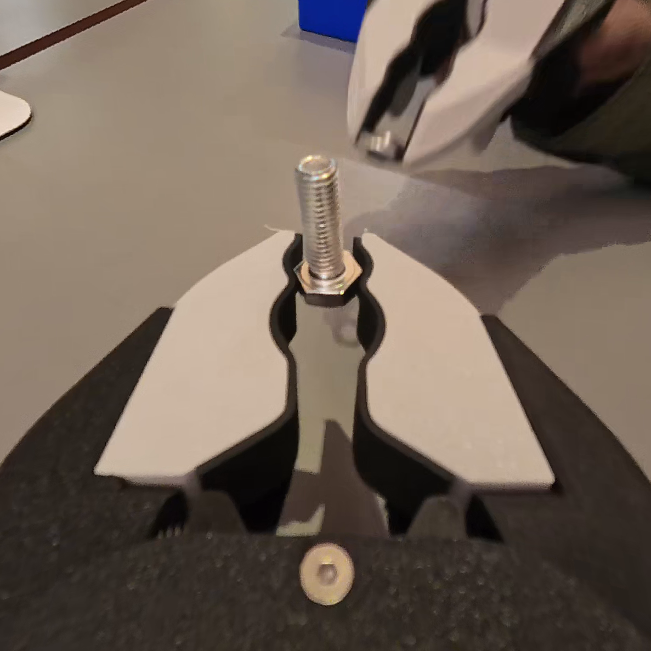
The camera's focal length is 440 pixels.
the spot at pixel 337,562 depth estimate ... 5.5 cm
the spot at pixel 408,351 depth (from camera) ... 8.6 cm
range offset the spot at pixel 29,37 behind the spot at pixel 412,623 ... 33.2 cm
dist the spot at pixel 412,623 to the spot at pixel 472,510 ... 2.1 cm
